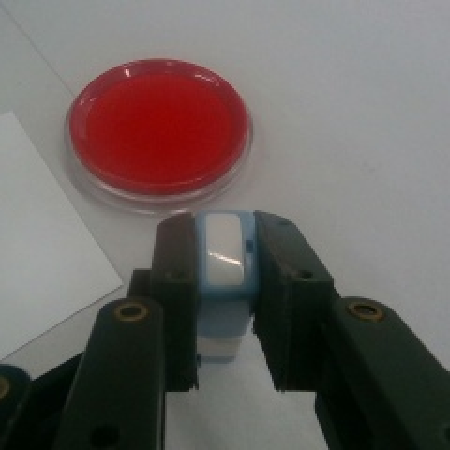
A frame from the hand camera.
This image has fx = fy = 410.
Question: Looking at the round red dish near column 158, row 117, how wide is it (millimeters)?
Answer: My estimate is 75 mm.

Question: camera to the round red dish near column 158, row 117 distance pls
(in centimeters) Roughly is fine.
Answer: Maybe 18 cm.

